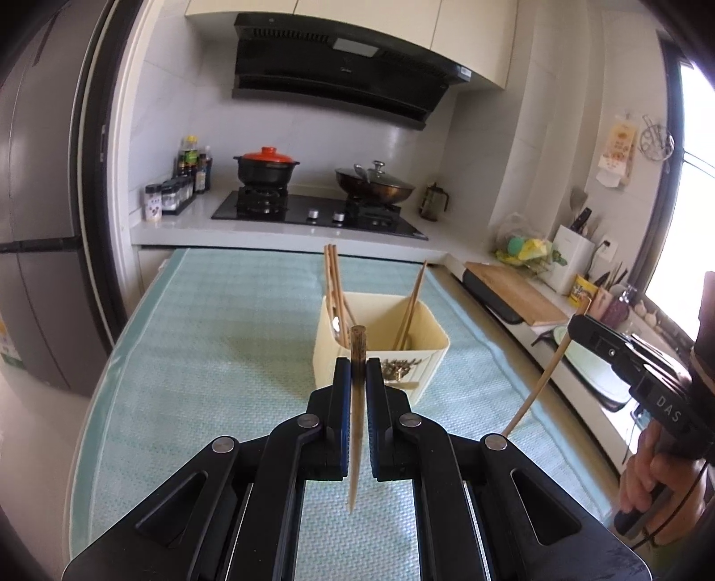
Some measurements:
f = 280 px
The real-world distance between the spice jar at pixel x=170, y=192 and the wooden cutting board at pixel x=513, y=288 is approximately 42.9 in.
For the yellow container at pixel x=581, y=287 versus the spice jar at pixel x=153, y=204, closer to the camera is the spice jar.
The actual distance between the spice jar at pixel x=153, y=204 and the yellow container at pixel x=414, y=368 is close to 32.3 in.
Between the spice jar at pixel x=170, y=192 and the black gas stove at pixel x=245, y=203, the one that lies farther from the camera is the black gas stove.
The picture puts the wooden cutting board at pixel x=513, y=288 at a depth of 28.0 in.
